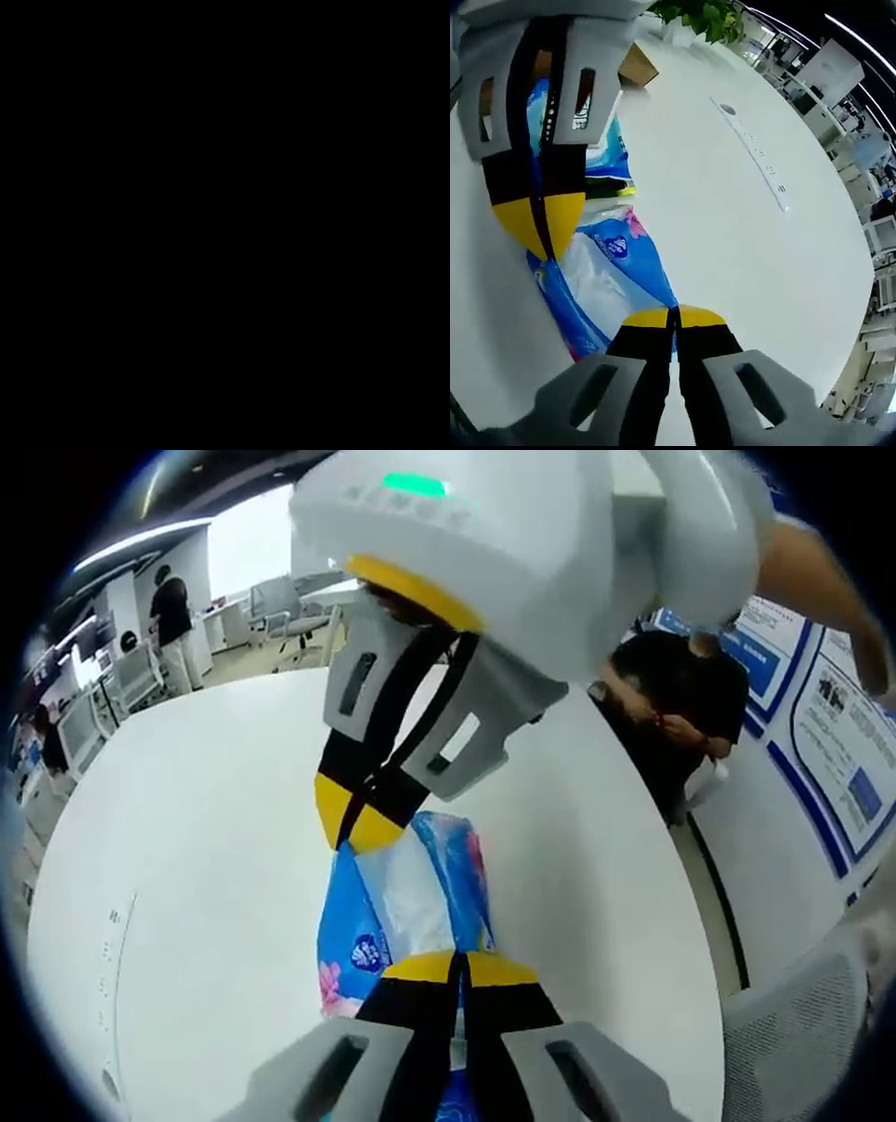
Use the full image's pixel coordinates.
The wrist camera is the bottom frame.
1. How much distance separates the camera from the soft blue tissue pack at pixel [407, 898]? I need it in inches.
5.4 in
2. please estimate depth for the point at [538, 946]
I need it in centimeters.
18.5 cm
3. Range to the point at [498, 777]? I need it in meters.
0.289 m
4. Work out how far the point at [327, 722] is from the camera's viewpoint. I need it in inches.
4.2 in
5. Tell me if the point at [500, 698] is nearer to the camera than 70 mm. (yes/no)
No
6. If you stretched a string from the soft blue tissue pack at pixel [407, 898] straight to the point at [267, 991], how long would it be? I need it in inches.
5.2 in
